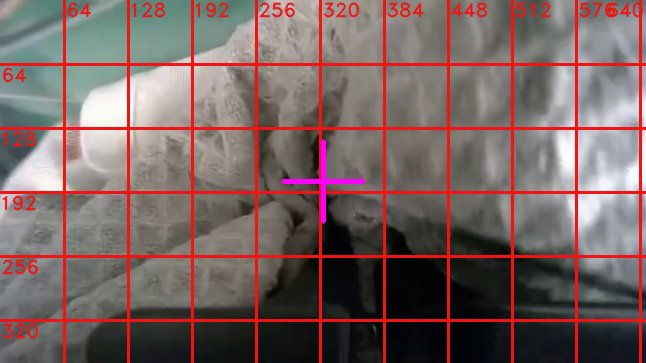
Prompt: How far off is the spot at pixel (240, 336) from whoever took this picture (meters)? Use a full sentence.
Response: From the viewpoint of this photo, the spot at pixel (240, 336) is 0.04 m away.

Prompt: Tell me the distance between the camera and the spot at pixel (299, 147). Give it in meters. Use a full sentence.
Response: In camera coordinates, the spot at pixel (299, 147) has a depth of 0.10 m.

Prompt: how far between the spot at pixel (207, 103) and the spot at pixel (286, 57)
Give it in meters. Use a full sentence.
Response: The Euclidean distance from the spot at pixel (207, 103) to the spot at pixel (286, 57) measures 0.03 m.

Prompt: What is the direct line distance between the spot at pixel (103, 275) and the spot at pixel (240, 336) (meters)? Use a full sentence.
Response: The estimated distance from the spot at pixel (240, 336) to the spot at pixel (103, 275) is 0.10 m.

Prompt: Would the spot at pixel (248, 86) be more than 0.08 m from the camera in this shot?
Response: Yes.

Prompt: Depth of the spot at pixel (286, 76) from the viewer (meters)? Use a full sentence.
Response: The z-distance from the camera to the spot at pixel (286, 76) is 0.10 m.

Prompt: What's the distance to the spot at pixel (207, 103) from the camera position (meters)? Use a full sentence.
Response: Measured from the camera, the spot at pixel (207, 103) is 0.11 m away.

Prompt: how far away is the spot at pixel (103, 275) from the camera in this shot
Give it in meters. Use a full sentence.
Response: The depth at the spot at pixel (103, 275) is 0.11 m.

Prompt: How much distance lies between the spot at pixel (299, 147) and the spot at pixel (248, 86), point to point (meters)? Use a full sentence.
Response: In the real scene, the spot at pixel (299, 147) and the spot at pixel (248, 86) are separated by 0.03 m, point to point.

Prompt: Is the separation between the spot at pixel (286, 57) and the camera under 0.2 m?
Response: Yes.

